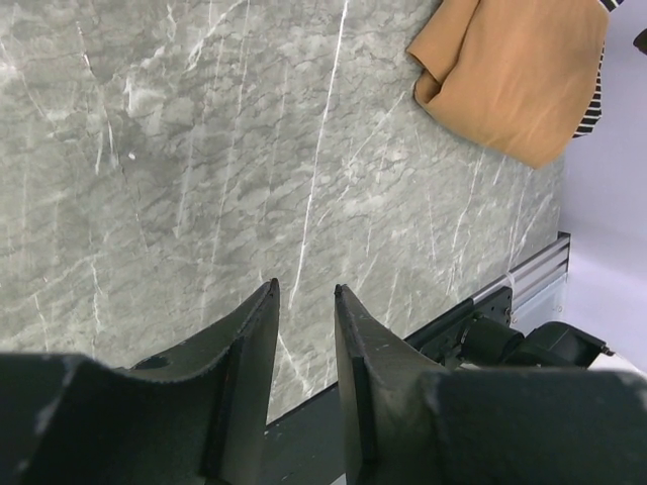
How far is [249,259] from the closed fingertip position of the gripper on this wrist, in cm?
17.0

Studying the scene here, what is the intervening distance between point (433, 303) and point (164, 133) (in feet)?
1.147

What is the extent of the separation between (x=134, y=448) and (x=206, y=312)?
0.264 meters

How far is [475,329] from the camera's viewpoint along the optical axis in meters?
0.496

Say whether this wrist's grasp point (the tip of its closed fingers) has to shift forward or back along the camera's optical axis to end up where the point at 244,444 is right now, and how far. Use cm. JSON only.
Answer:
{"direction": "back", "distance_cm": 6.1}

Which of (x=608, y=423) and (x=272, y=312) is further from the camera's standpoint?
(x=272, y=312)

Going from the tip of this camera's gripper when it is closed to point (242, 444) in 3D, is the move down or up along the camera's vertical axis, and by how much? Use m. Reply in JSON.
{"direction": "down", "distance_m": 0.026}

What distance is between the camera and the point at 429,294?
18.23 inches

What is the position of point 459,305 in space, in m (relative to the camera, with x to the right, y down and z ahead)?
(0.177, 0.078, 0.509)

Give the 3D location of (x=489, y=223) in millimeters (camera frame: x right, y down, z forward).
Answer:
(215, -27, 506)

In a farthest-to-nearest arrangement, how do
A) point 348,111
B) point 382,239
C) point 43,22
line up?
point 382,239, point 348,111, point 43,22

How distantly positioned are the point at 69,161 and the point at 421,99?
288mm

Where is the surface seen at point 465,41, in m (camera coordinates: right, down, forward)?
(0.125, -0.177, 0.342)

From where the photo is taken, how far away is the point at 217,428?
6.6cm

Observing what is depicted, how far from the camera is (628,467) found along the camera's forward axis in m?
0.028

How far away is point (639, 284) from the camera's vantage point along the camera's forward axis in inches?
23.77

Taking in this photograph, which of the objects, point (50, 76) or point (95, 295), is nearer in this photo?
point (50, 76)

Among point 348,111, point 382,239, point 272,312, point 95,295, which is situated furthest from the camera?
point 382,239

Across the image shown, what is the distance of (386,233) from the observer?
0.397m

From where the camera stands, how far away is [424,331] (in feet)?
1.547

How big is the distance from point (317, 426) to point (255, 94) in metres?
0.317

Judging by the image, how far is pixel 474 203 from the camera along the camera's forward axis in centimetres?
47.6

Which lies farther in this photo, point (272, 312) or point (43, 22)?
point (43, 22)

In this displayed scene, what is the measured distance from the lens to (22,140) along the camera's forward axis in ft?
0.693

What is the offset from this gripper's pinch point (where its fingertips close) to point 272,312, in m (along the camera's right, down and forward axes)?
(-0.010, 0.004, -0.023)

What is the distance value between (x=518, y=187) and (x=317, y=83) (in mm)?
348

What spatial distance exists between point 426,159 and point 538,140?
12.2 centimetres
